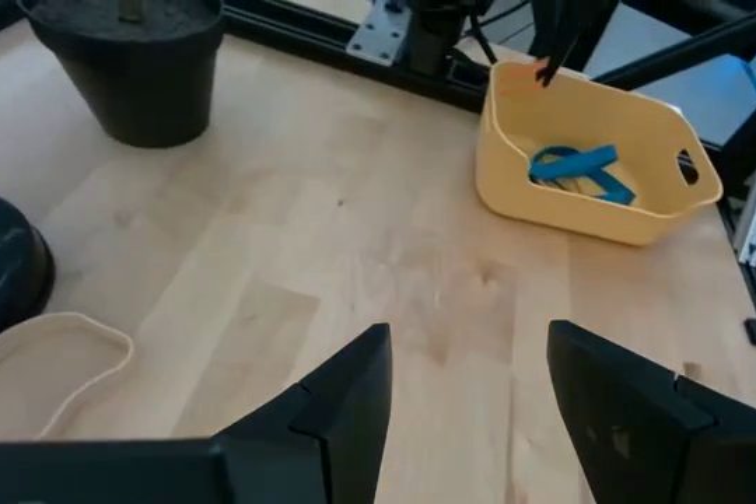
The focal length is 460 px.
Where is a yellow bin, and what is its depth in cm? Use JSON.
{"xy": [578, 114], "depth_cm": 45.3}
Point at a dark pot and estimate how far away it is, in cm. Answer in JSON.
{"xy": [143, 79], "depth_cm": 30.0}
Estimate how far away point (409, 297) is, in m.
0.33
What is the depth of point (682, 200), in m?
0.41
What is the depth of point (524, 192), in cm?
37.5
